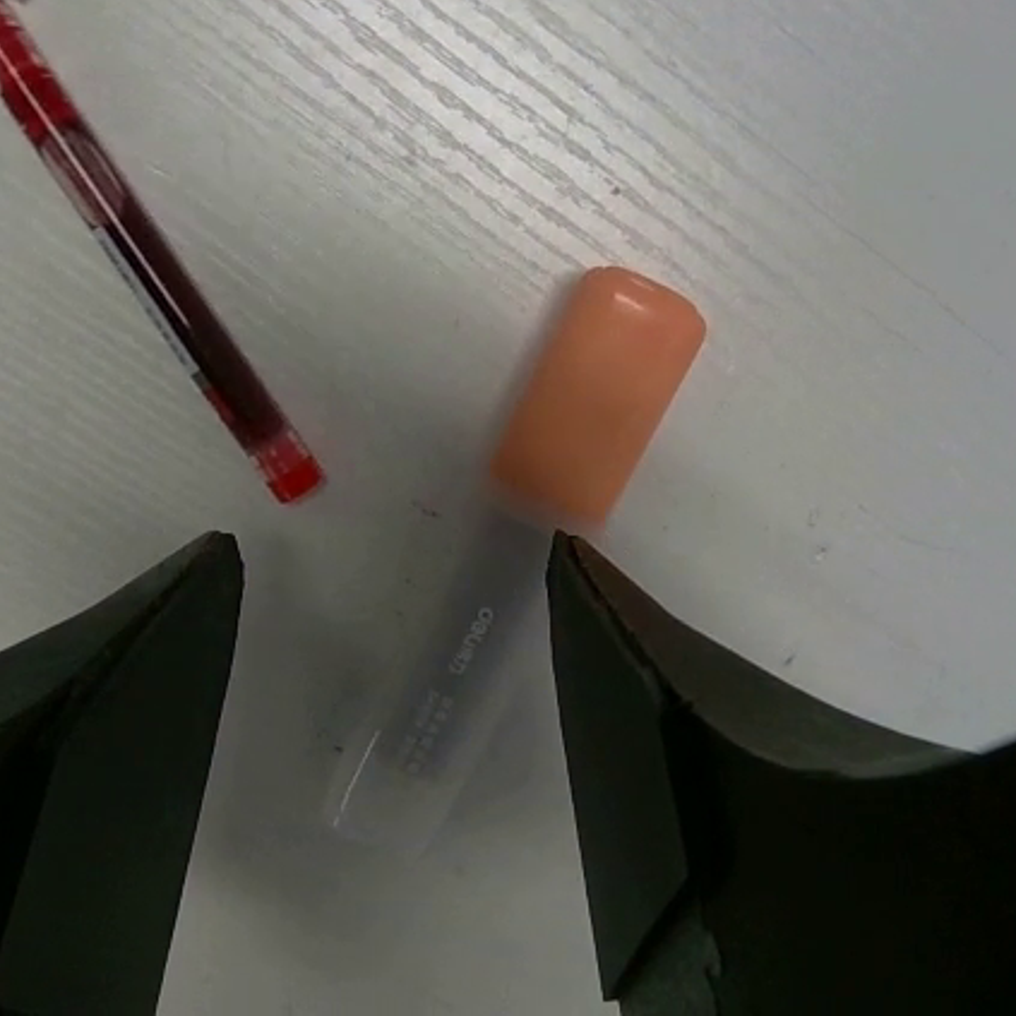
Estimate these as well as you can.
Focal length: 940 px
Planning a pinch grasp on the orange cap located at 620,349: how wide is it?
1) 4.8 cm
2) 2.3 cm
2
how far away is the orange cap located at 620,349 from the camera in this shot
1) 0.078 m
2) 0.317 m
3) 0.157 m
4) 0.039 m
3
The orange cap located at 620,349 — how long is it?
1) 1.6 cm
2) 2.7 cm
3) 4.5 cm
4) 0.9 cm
3
